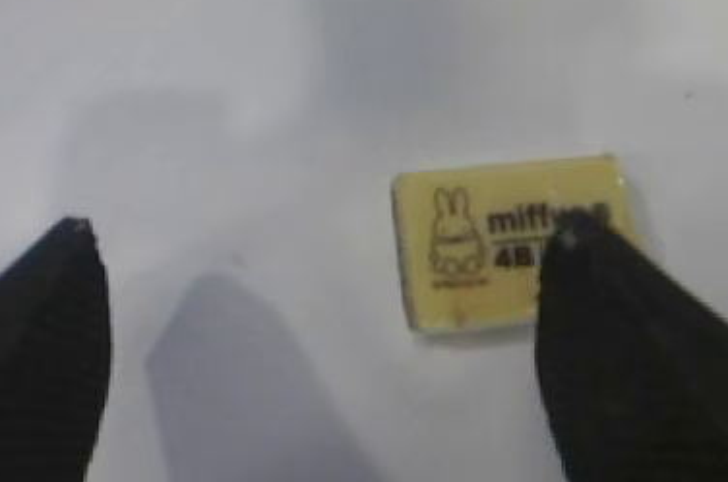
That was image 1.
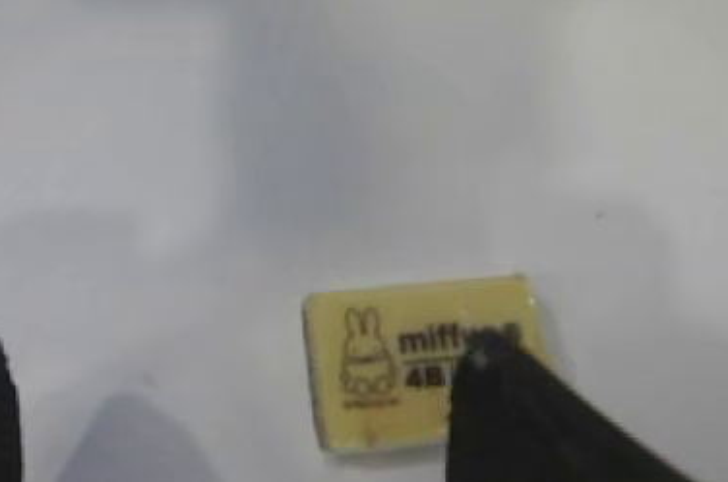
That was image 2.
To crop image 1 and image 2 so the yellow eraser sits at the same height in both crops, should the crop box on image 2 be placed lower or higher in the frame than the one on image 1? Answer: Lower
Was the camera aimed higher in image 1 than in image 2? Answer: No
